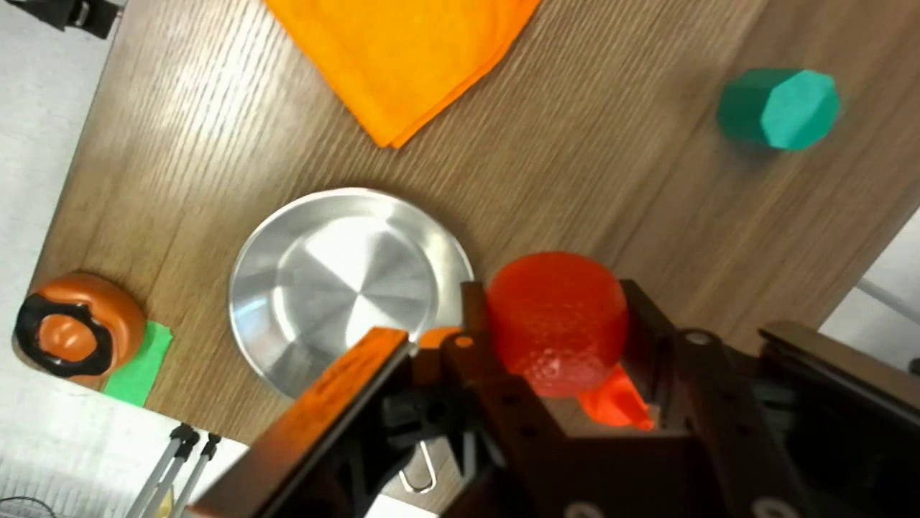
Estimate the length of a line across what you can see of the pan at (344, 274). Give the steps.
Actual size ≈ 13.2 cm
Edges: (231, 327), (447, 230)
Size in the image = sqrt((447 - 231)^2 + (327 - 230)^2) = 237 px
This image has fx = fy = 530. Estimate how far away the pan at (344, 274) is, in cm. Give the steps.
Depth = focal length * actual size / size in the image = 530 * 13.2 / 237 = 29.5 cm
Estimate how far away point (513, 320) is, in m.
0.14
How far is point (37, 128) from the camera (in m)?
0.91
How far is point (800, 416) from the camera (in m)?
0.11
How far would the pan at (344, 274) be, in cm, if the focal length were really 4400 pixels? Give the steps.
Depth = focal length * actual size / size in the image = 4400 * 13.2 / 237 = 245.1 cm
